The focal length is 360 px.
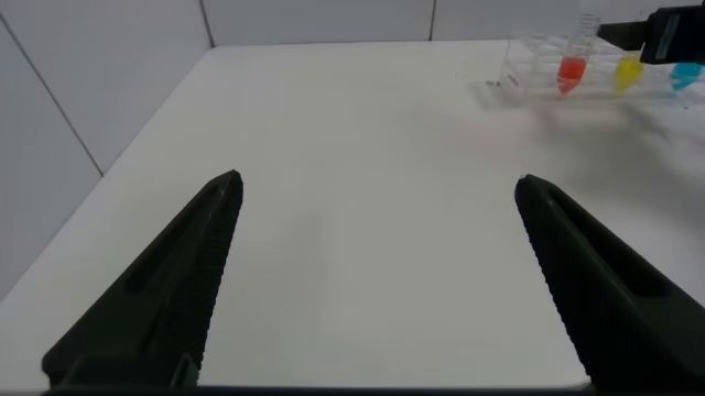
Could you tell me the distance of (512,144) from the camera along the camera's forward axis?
0.396 m

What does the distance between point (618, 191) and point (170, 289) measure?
0.395m

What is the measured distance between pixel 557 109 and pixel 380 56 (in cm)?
28.0

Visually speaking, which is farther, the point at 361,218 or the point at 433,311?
the point at 361,218

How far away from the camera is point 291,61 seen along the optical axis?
23.06 inches

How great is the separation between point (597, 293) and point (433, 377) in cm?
17.2

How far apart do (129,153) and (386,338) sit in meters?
0.356

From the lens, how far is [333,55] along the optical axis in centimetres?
59.5

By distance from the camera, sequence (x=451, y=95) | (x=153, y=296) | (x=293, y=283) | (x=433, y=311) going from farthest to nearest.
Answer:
(x=451, y=95), (x=293, y=283), (x=433, y=311), (x=153, y=296)

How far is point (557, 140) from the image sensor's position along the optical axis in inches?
15.70

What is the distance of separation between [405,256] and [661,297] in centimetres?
22.3

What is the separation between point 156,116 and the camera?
469mm

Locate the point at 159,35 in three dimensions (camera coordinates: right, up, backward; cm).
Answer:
(-25.6, 22.2, -48.5)

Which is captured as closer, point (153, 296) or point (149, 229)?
point (153, 296)

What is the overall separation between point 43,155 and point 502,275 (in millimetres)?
403

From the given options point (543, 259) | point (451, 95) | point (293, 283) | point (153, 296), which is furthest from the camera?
point (451, 95)

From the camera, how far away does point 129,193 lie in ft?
1.178

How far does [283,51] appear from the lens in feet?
2.029

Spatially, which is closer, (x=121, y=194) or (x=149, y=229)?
(x=149, y=229)

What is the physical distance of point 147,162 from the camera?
1.300 feet

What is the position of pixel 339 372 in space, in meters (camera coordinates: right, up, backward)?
(-0.004, -0.112, -0.226)

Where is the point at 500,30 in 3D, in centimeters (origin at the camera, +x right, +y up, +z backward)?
(27.9, 30.0, -63.6)

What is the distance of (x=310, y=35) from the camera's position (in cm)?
63.7
